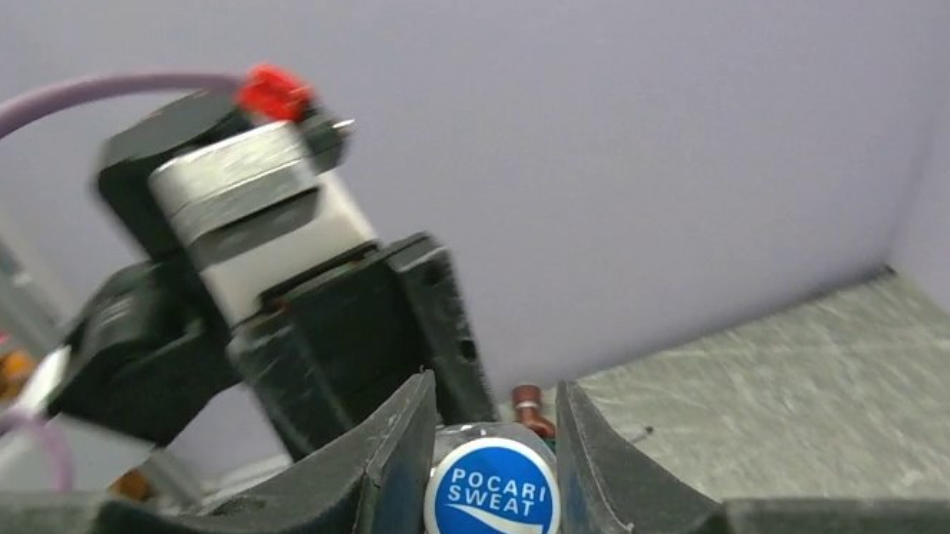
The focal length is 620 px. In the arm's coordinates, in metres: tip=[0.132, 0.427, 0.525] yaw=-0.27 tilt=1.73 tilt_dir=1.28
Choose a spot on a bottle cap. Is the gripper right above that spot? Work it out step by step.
Bottle cap: at (490, 491)
Going straight down, the gripper lands: below the image
Offset right in the image ≈ -0.001 m
Offset up in the image ≈ -0.028 m, ignoring height (the point only appears above the landing spot because of the viewpoint)
Image right, in the arm's axes = (cos(yaw), sin(yaw)) = (cos(-0.27), sin(-0.27)) = (0.964, -0.267)
Image up, in the arm's axes = (-sin(yaw), cos(yaw)) = (0.267, 0.964)
Move = offset right × image right + offset up × image up = -0.001 × (0.964, -0.267) + (-0.028) × (0.267, 0.964) = (-0.008, -0.027) m
Target = tip + move = (0.132, 0.427) + (-0.008, -0.027) = (0.124, 0.400) m
Distance to move = √((-0.008)² + (-0.027)²) = 0.028 m
Lined up (within 0.02 m)? 0.028 ≥ 0.02, so no
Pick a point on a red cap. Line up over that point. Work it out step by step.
Red cap: at (275, 95)
Going straight down, the gripper lands: below the image
Offset right in the image ≈ -0.065 m
Offset up in the image ≈ 0.093 m
Image right, in the arm's axes = (cos(yaw), sin(yaw)) = (cos(-0.27), sin(-0.27)) = (0.964, -0.267)
Image up, in the arm's axes = (-sin(yaw), cos(yaw)) = (0.267, 0.964)
Move = offset right × image right + offset up × image up = -0.065 × (0.964, -0.267) + 0.093 × (0.267, 0.964) = (-0.038, 0.107) m
Target = tip + move = (0.132, 0.427) + (-0.038, 0.107) = (0.094, 0.534) m
Distance to move = √((-0.038)² + 0.107²) = 0.114 m
Lined up before moving (within 0.02 m)? 0.114 ≥ 0.02, so no
